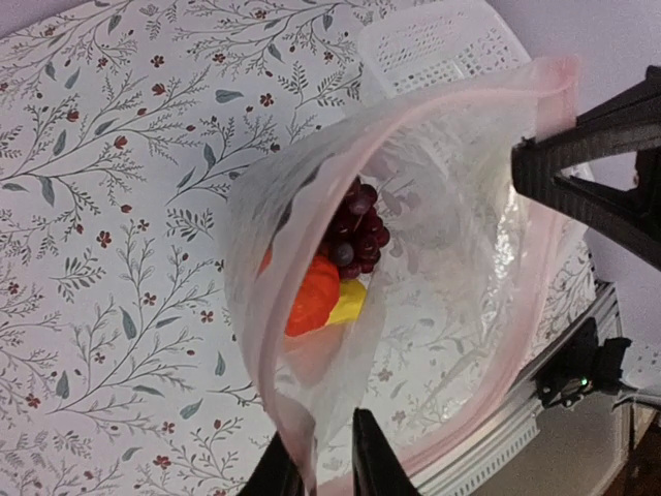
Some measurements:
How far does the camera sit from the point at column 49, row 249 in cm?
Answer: 29.2
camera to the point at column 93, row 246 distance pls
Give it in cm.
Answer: 30.9
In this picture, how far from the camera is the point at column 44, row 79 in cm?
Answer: 29.5
